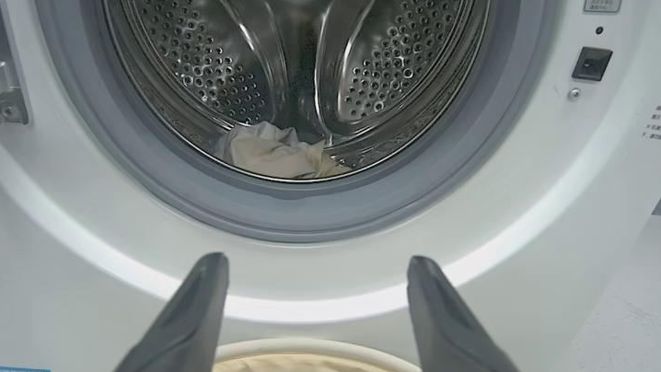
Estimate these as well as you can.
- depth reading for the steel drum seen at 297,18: 25.2 inches
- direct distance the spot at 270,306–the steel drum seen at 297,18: 16.1 inches
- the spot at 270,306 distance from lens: 16.4 inches
